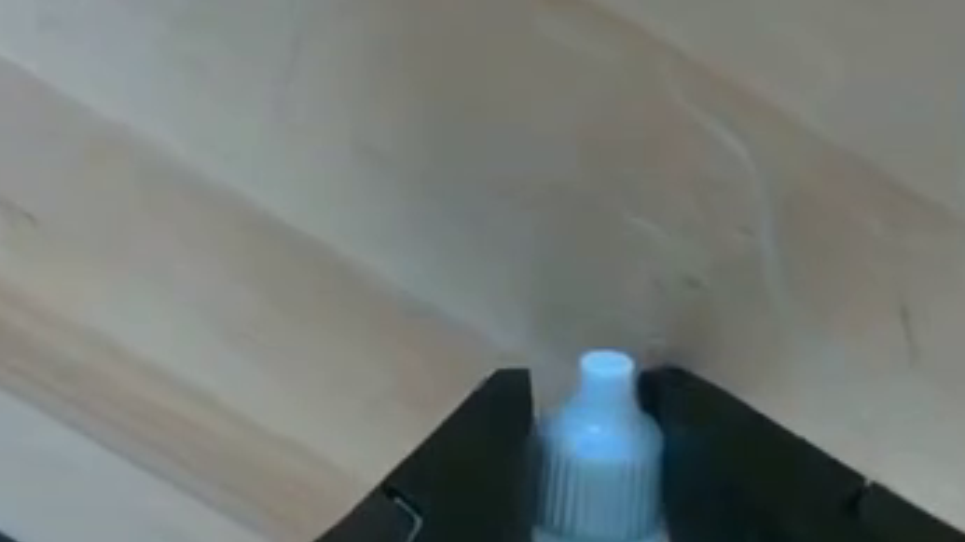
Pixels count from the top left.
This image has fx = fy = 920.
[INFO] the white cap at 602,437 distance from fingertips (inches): 0.7
